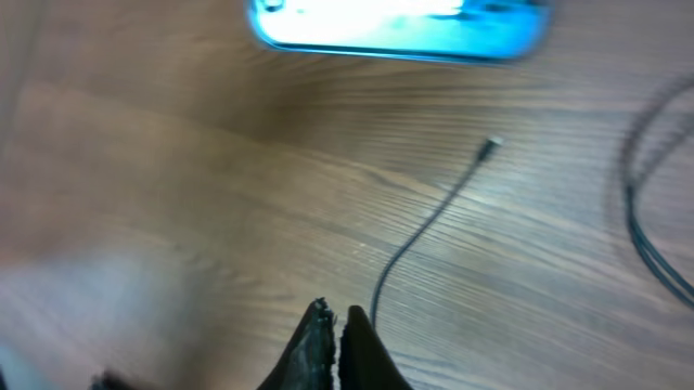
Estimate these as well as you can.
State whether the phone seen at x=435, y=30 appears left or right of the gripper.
right
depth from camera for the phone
around 15 in
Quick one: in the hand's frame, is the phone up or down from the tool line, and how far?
3 in up
